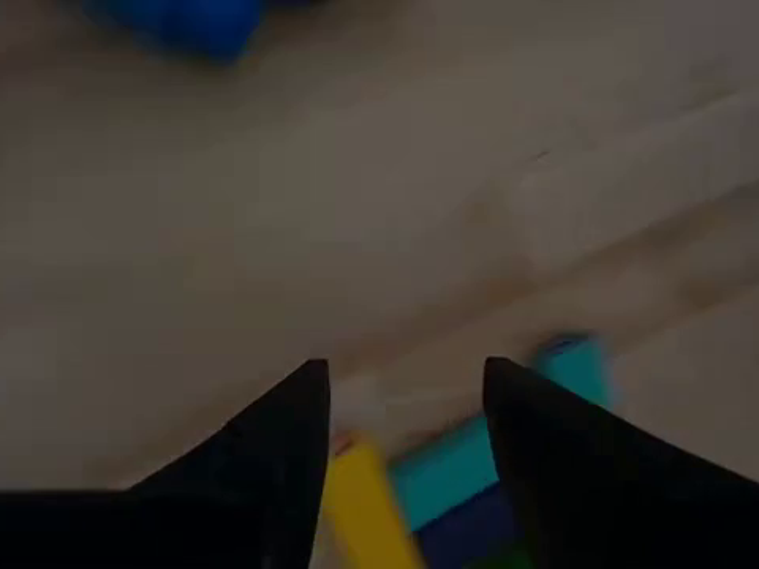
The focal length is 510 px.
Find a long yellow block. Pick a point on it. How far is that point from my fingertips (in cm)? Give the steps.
Where the fingertips would meet: at (412, 378), depth ≈ 11.0 cm
Long yellow block: at (358, 503), depth ≈ 19.2 cm
Ahead = object depth − fingertip depth = 19.2 − 11.0 = 8.2 cm
Right of the fingertips ≈ -1.3 cm
Down from the fingertips ≈ 6.2 cm
Total distance = √(ahead² + right² + down²) = √(8.2² + (-1.3)² + 6.2²) = 10.4 cm
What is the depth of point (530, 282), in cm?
22.2
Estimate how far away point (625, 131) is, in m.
0.23
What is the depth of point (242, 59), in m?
0.18
